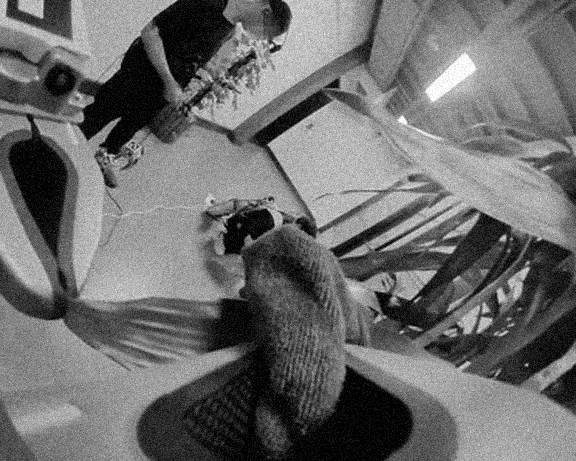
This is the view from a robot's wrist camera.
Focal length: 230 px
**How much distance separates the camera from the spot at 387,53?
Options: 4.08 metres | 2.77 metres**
2.77 metres

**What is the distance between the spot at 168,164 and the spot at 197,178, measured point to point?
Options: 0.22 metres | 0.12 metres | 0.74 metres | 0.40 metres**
0.40 metres

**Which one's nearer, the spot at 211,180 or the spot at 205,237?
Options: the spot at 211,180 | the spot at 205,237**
the spot at 205,237

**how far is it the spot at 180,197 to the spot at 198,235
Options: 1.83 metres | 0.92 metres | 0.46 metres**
0.46 metres

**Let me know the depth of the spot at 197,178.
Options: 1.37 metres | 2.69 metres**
2.69 metres

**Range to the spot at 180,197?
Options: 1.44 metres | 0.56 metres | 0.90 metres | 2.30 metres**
2.30 metres

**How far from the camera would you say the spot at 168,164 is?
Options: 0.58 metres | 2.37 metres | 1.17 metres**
2.37 metres

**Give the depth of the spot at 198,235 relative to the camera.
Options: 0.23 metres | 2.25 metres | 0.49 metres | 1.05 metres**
2.25 metres

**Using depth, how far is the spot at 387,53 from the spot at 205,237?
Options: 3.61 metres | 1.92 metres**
3.61 metres

